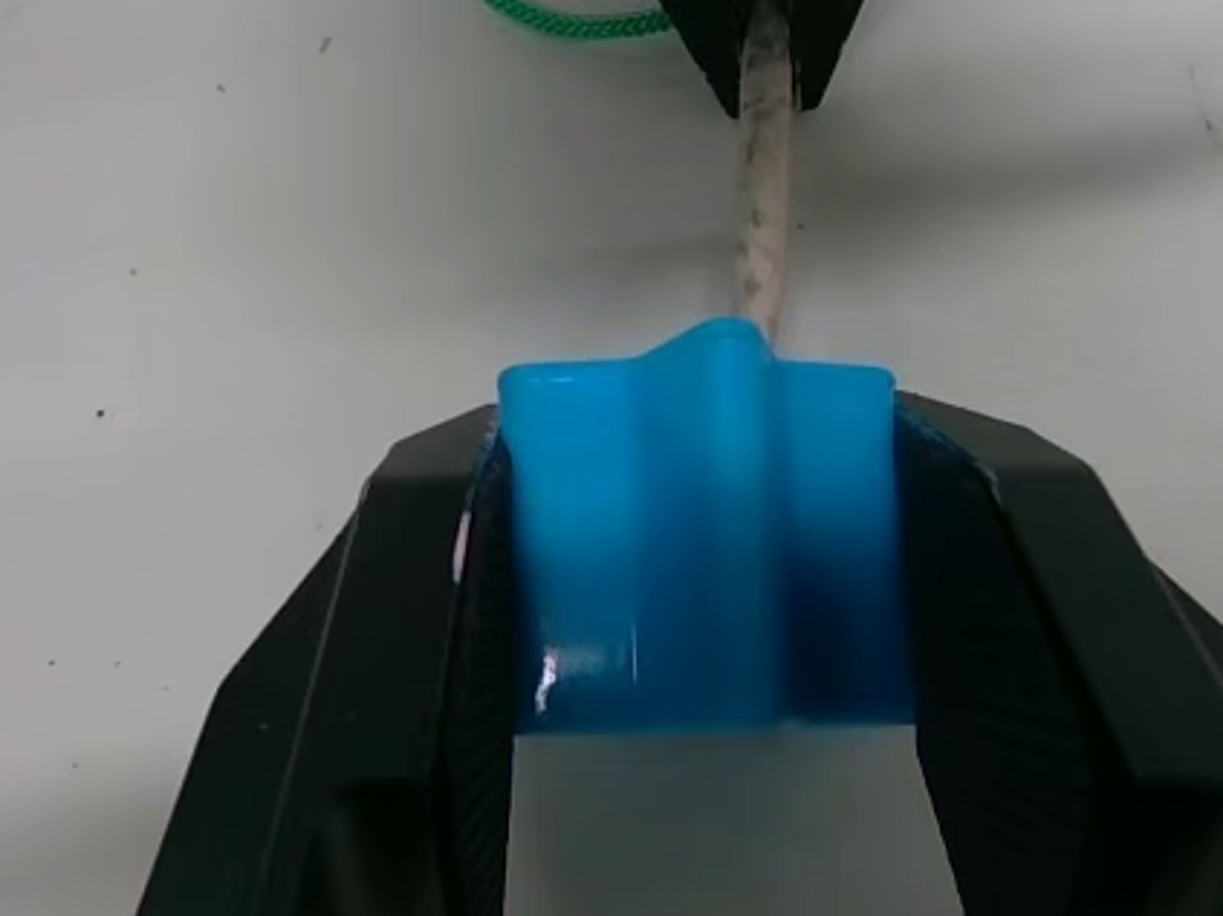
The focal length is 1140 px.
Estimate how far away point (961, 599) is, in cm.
7.4
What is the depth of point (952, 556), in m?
0.076
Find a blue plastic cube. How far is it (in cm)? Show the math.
Pixel: (706, 527)
Edge pixels: (692, 329), (714, 730)
Apparent size = √((714 − 692)² + (730 − 329)²) = 402 px
Actual size ≈ 2.9 cm
Distance from the camera = focal length × actual size ÷ apparent size = 1140 × 2.9 ÷ 402 = 8.2 cm
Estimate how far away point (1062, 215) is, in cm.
11.9
